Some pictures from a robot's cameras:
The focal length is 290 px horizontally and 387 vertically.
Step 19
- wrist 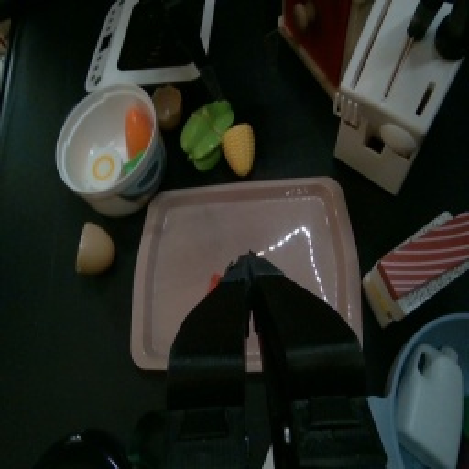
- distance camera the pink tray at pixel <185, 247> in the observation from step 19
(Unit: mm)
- It's roughly 306 millimetres from the lens.
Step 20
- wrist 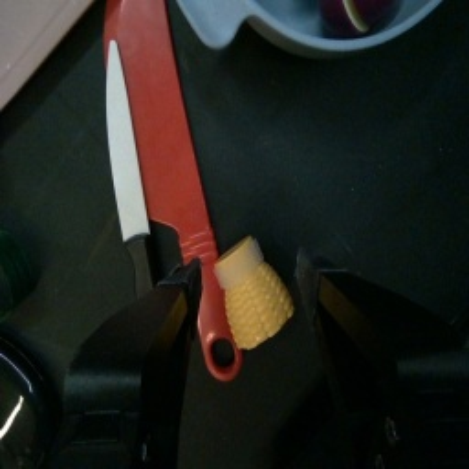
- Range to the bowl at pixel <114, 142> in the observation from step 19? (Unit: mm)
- 354 millimetres or so.
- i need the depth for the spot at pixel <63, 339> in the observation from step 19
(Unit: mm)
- I'd estimate 287 millimetres.
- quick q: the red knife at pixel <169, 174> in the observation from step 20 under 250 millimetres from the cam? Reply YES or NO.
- YES
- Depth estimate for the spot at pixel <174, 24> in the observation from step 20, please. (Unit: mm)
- Roughly 145 millimetres.
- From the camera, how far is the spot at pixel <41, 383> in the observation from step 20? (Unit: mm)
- Roughly 174 millimetres.
